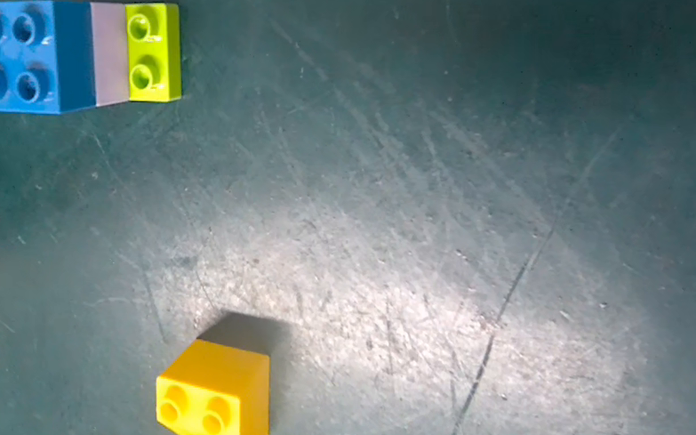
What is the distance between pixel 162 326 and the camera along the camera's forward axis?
233 mm

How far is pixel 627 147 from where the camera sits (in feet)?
0.605

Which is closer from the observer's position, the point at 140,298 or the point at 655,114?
the point at 655,114

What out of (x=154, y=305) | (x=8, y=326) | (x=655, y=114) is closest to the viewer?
(x=655, y=114)

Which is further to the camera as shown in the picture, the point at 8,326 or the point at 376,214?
the point at 8,326

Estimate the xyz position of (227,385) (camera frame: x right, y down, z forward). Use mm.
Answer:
(-42, 53, 206)

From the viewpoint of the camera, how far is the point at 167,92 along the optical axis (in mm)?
198

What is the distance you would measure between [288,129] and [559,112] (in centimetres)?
8.2

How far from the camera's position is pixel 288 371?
0.738 ft

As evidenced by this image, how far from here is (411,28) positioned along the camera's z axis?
18.8 centimetres

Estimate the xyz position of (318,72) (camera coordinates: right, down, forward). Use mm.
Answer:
(-10, -45, 197)

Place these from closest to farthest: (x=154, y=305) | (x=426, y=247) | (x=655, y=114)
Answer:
(x=655, y=114) < (x=426, y=247) < (x=154, y=305)

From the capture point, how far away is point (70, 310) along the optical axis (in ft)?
0.794

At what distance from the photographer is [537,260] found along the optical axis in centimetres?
19.7

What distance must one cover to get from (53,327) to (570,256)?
0.661ft

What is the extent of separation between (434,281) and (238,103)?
0.086 metres

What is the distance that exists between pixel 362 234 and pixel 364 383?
0.165 ft

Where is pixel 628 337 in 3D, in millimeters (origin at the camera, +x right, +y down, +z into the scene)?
(79, 31, 197)

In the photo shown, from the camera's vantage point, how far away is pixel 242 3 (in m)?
0.197

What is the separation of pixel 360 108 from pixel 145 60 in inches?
2.98

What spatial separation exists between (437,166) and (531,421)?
0.081 m

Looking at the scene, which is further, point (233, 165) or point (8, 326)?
point (8, 326)

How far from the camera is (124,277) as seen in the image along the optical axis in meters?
0.232
